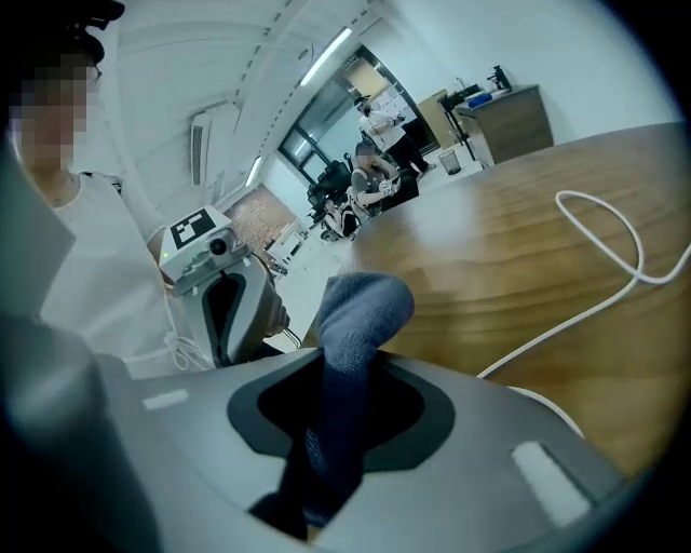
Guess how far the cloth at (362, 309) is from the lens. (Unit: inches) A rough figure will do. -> 4in
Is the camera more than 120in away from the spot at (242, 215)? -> yep
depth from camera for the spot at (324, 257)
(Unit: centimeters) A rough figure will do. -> 275cm
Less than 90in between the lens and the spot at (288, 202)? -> nope
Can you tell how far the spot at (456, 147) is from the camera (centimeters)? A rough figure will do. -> 214cm
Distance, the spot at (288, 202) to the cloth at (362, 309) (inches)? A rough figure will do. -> 205in
